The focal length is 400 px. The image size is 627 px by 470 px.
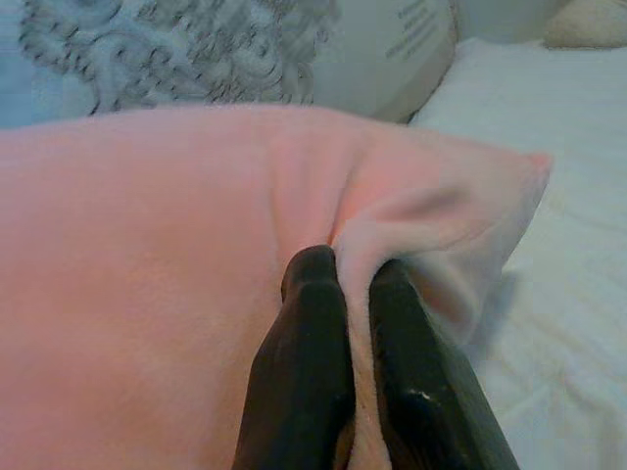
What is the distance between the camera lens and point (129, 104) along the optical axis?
0.349m

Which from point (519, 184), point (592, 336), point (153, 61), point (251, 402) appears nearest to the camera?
point (251, 402)

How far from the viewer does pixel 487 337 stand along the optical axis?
279 millimetres

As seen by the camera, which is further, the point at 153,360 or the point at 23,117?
the point at 23,117

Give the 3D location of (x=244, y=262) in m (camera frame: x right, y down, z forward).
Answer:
(-0.017, 0.008, 0.102)

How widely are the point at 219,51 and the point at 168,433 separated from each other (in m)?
0.430

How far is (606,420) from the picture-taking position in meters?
0.222

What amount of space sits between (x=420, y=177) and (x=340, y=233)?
0.139 feet

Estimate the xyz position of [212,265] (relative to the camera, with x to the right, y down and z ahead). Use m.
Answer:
(-0.024, 0.008, 0.100)

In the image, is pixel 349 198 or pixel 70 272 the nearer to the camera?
pixel 70 272

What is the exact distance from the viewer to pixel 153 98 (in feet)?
1.196

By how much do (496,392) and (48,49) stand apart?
40.1 cm

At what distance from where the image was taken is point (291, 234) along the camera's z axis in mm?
108

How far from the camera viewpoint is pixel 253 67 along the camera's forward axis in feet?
1.522

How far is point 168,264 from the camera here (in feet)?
0.317

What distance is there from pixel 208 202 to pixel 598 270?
31.8 centimetres

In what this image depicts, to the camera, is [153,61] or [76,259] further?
[153,61]

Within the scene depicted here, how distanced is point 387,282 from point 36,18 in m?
0.365

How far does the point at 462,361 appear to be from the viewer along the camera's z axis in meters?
0.064

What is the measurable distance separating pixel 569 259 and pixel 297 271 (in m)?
0.322

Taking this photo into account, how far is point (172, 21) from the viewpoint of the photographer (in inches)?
15.46

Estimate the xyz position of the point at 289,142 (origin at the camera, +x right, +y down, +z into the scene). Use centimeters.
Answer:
(-0.7, -3.0, 13.4)

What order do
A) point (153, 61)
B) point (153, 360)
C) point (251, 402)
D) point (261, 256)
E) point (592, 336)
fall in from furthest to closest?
point (153, 61) → point (592, 336) → point (261, 256) → point (153, 360) → point (251, 402)
